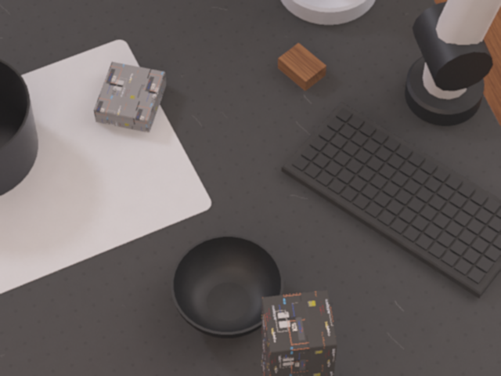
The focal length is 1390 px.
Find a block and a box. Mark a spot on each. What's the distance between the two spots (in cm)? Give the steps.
Block: pixel (301, 66), depth ≈ 184.6 cm
Box: pixel (130, 97), depth ≈ 181.1 cm
Offset in the image plane ≈ 22.9 cm
Depth offset = 184.6 − 181.1 = 3.5 cm
Total distance = √(offset in the image plane² + depth offset²) = √(22.9² + 3.5²) = 23.2 cm
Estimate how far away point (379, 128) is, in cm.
180.2
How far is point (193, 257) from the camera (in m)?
1.679
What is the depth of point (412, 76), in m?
1.819
